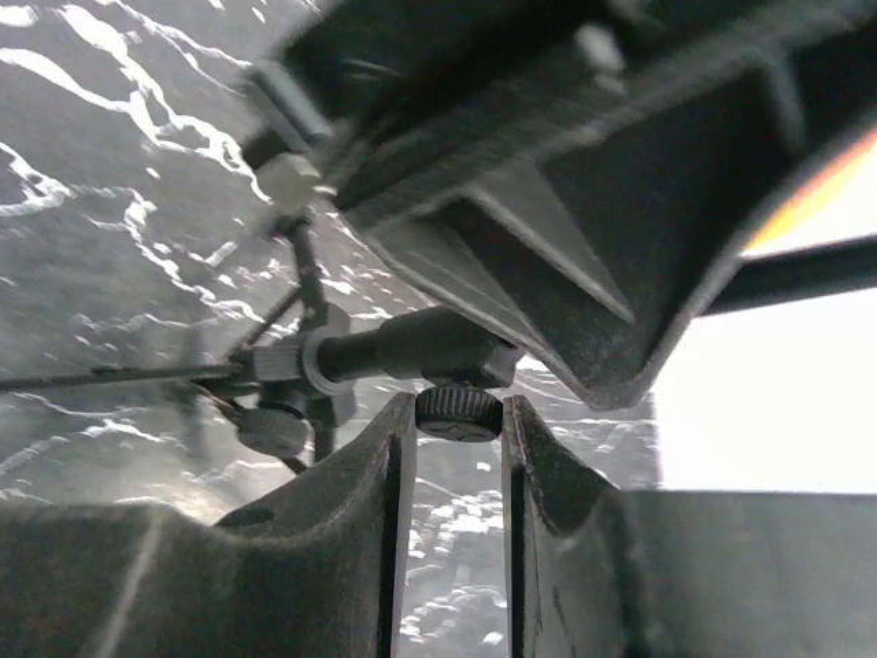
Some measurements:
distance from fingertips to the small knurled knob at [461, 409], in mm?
14 mm
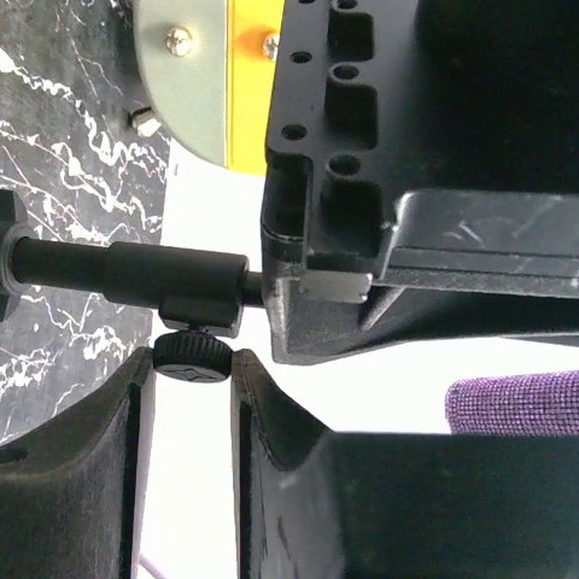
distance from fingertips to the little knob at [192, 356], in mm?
13 mm
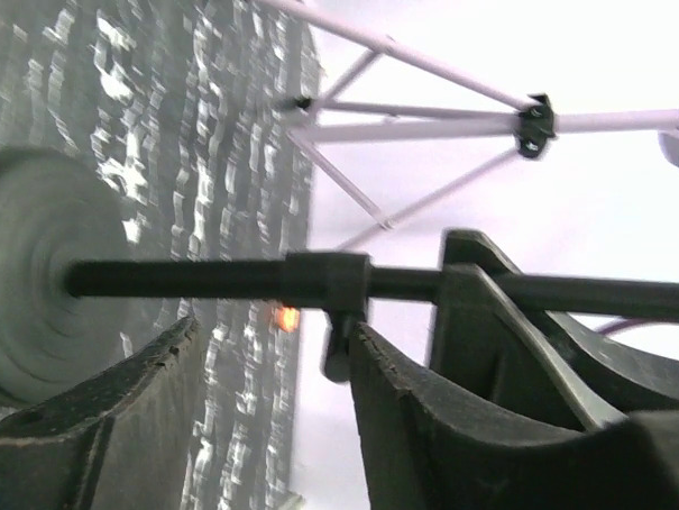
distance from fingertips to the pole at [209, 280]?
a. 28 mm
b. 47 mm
b
